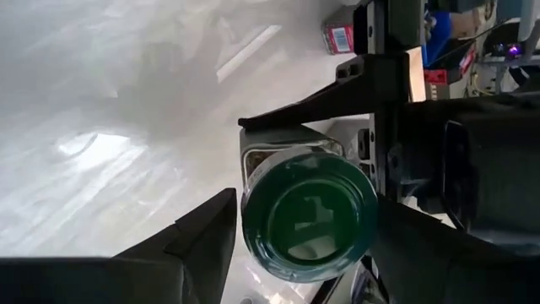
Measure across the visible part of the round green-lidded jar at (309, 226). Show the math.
Physical span ≈ 4.5 cm
Endpoints: (309, 147), (309, 281)
Span in pixels = 281 - 147 = 134 px
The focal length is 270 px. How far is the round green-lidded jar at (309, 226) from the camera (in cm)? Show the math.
Depth = focal length × physical span / span in pixels = 270 × 4.5 / 134 = 9.1 cm
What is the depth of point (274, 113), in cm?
15.8
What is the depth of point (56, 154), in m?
0.193
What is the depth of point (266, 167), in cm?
8.8
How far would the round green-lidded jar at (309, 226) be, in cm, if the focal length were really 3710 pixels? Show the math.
Depth = focal length × physical span / span in pixels = 3710 × 4.5 / 134 = 124.6 cm
